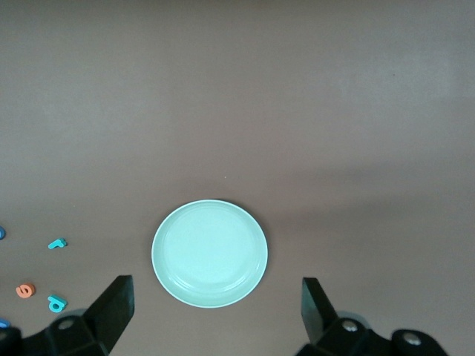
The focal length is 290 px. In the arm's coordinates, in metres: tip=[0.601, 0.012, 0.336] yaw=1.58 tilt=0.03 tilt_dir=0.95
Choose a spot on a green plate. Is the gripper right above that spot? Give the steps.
Green plate: pixel (208, 253)
Spot straight below the gripper: (226, 187)
Offset right in the image ≈ -0.032 m
Offset up in the image ≈ -0.120 m
Image right, in the arm's axes = (cos(yaw), sin(yaw)) = (cos(1.58), sin(1.58)) = (-0.009, 1.000)
Image up, in the arm's axes = (-sin(yaw), cos(yaw)) = (-1.000, -0.009)
Move = offset right · image right + offset up · image up = -0.032 · (-0.009, 1.000) + (-0.120) · (-1.000, -0.009) = (0.120, -0.031) m
Goal = tip + move = (0.601, 0.012) + (0.120, -0.031) = (0.721, -0.019) m
Distance to move = √(0.120² + (-0.031)²) = 0.124 m
Lined up (within 0.02 m)? 0.124 ≥ 0.02, so no
